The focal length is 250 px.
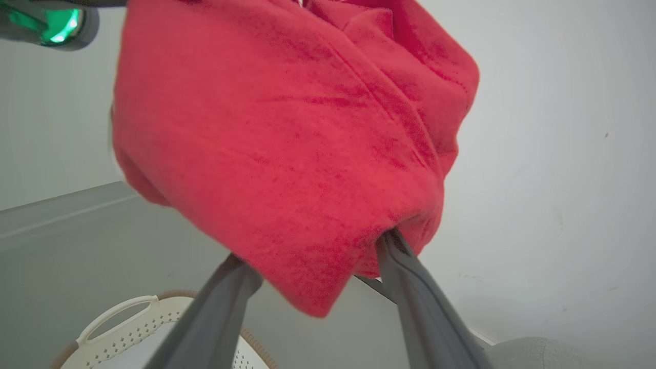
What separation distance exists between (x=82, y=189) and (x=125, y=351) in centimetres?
50.6

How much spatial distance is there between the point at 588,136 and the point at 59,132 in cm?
107.8

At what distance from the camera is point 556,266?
492 millimetres

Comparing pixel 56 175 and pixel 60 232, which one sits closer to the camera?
pixel 56 175

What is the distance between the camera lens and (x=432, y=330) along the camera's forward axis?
62mm

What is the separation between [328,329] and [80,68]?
840mm

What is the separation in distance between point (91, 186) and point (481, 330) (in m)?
1.09

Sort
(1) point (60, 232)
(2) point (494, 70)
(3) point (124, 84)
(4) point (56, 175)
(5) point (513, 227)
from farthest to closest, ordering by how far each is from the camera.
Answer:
(1) point (60, 232)
(4) point (56, 175)
(5) point (513, 227)
(2) point (494, 70)
(3) point (124, 84)

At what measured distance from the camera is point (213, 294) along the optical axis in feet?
0.23

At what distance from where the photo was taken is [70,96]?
54.1cm

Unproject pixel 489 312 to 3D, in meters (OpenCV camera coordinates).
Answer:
(0.397, 0.266, 0.599)

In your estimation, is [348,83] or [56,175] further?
[56,175]

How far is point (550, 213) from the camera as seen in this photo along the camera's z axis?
1.548ft

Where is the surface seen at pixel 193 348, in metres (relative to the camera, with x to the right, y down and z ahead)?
(-0.030, 0.033, 0.056)

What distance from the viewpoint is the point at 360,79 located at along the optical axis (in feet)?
0.29

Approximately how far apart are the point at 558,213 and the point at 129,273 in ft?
3.20

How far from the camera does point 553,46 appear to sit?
1.302ft

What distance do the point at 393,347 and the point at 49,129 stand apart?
37.52 inches

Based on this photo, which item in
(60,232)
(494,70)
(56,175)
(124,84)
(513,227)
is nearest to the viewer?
(124,84)

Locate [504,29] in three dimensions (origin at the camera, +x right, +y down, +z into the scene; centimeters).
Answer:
(31.2, -30.7, 42.6)

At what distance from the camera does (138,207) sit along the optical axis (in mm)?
812

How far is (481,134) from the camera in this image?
1.627ft

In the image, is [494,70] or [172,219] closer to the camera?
[494,70]
